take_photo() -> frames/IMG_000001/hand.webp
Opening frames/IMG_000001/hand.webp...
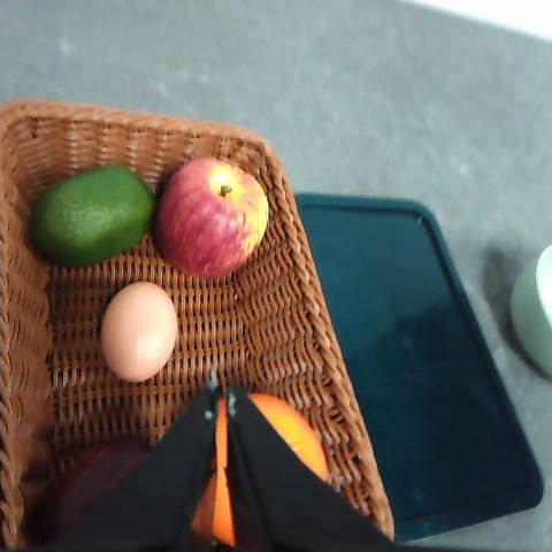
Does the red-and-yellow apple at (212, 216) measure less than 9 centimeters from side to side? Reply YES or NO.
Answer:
YES.
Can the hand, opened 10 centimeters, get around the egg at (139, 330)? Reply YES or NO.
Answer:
YES.
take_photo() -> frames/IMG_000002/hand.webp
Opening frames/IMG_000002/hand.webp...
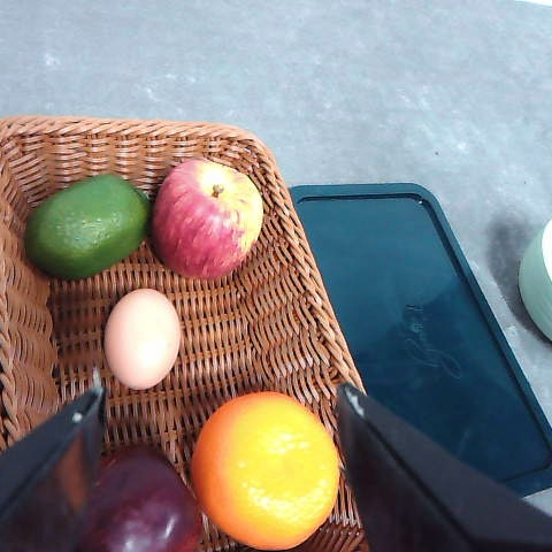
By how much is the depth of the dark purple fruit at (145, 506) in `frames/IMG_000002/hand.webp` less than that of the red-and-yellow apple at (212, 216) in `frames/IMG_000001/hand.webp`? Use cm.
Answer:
8.1
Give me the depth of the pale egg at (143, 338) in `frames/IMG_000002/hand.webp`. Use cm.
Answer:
29.4
